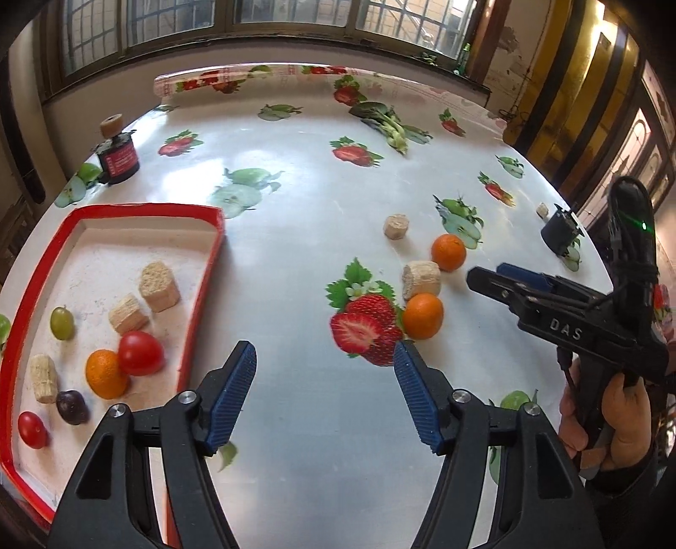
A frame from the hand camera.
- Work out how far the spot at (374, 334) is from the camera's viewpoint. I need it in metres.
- It's roughly 0.192 metres from the lens.
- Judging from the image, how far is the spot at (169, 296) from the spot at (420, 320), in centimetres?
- Straight line: 18.2 centimetres.
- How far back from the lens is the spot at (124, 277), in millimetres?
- I'd say 181 millimetres.
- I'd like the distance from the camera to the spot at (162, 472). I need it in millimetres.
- 107 millimetres.
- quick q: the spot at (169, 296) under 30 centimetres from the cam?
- Yes
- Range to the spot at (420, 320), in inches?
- 7.0 inches from the camera.
